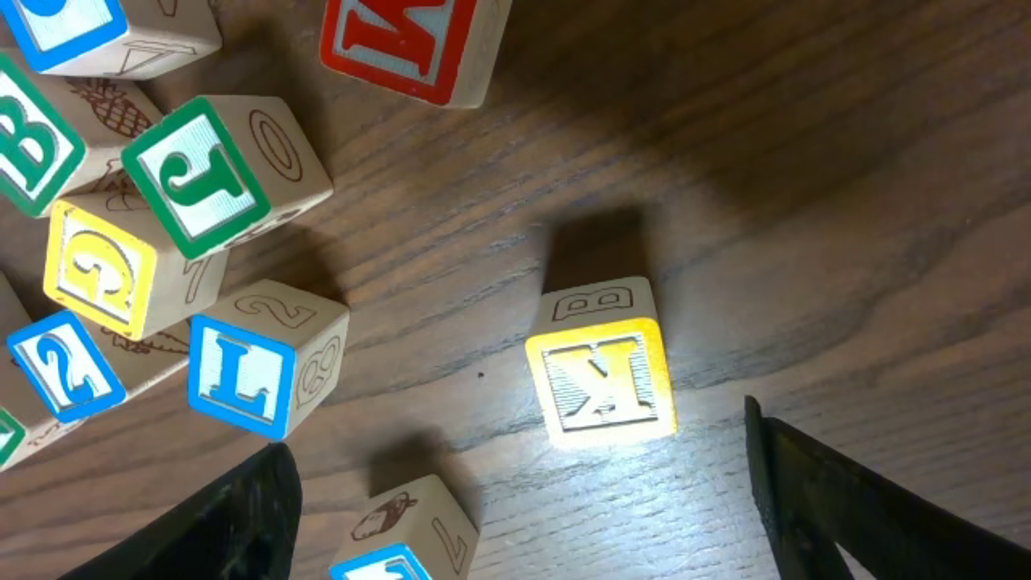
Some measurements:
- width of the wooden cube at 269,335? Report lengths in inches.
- Around 1.7 inches, I'd say.
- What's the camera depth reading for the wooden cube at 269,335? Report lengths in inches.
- I'd estimate 5.2 inches.
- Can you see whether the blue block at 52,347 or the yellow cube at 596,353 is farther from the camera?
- The blue block is further away.
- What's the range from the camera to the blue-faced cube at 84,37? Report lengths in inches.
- The depth is 4.5 inches.
